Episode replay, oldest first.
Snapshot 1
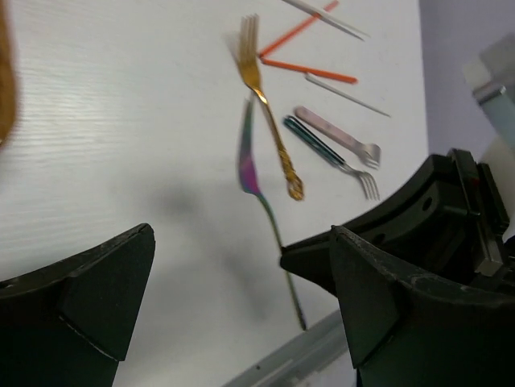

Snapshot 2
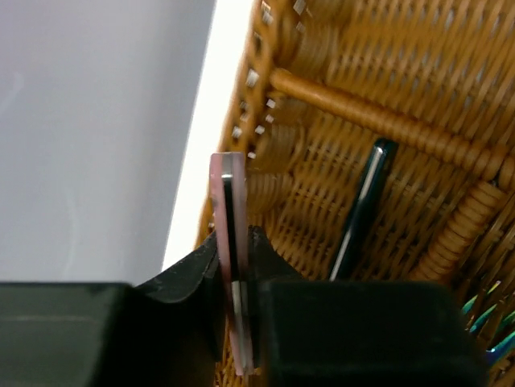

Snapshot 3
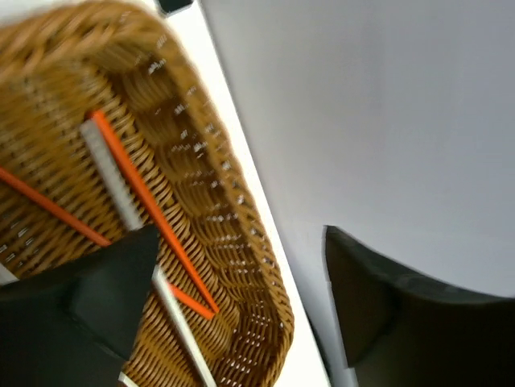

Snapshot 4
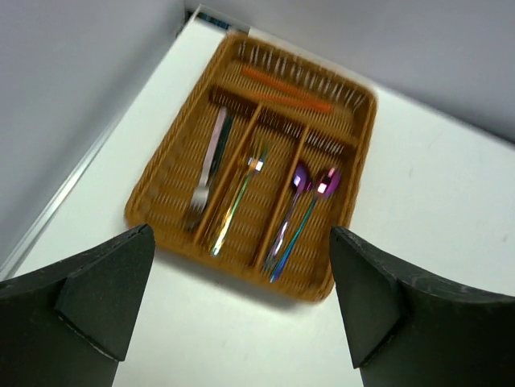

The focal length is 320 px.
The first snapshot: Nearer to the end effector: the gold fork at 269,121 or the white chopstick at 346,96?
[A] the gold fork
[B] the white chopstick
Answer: A
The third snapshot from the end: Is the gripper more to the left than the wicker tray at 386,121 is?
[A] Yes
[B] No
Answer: A
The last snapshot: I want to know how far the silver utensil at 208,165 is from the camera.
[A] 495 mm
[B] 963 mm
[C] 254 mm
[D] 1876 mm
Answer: A
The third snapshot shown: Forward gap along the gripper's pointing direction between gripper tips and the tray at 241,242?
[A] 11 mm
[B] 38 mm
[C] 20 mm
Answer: B
